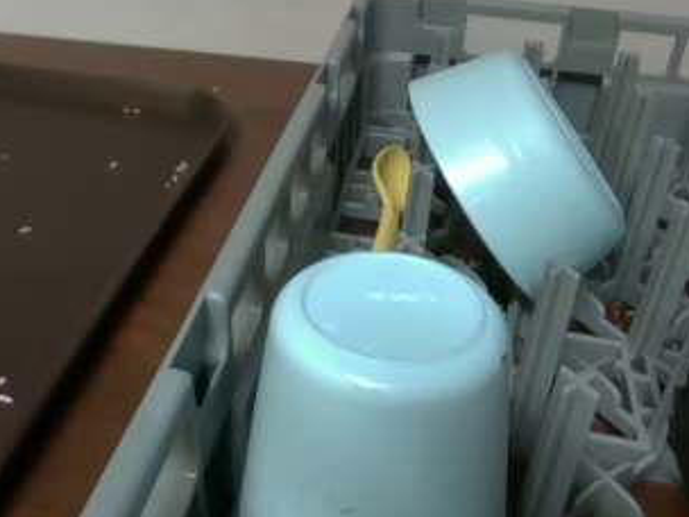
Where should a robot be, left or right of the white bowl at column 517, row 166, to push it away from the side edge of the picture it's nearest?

right

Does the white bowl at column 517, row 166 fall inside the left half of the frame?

no

